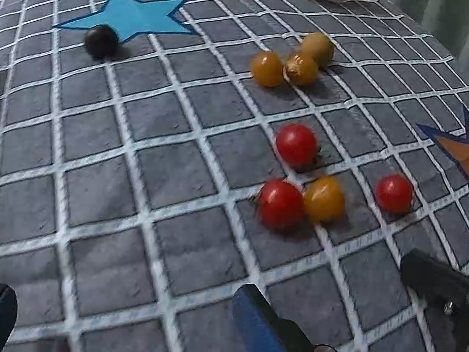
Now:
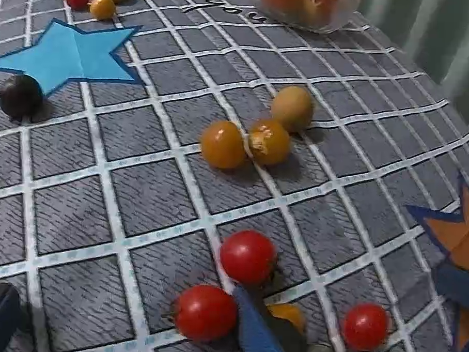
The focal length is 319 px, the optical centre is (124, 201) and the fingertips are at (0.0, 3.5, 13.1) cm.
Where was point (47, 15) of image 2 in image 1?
out of view
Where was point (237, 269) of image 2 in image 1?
[288, 149]
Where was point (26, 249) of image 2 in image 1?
[122, 140]
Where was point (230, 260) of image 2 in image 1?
[283, 143]
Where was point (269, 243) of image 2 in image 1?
[311, 132]
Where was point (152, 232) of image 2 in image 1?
[222, 125]
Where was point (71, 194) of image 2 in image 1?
[154, 103]
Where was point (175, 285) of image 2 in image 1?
[244, 157]
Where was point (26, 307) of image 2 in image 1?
[126, 178]
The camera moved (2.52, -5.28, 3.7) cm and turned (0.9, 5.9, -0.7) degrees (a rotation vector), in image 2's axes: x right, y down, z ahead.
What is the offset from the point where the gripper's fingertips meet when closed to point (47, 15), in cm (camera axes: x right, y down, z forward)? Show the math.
Same point in image 1: out of view, so can't triangulate
Depth: about 26.4 cm
Right of the camera: about -7.5 cm
Down from the camera: about -17.9 cm
From the fingertips = (right, down, depth) - fingertips = (-7.5, -17.9, 26.4) - (0.0, 3.5, 13.1) = (-7.5, -21.4, 13.3) cm
If I closed now, would that point be between the fingertips? no
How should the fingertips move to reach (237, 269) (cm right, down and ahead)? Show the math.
Same point in image 1: (288, 149)
Lens distortion: too large to triangulate
Depth: about 11.1 cm
Right of the camera: about 4.2 cm
Down from the camera: about 2.5 cm
From the fingertips = (right, down, depth) - fingertips = (4.2, 2.5, 11.1) - (0.0, 3.5, 13.1) = (4.2, -1.0, -2.0) cm
If I closed now, would that point be between the fingertips? maybe
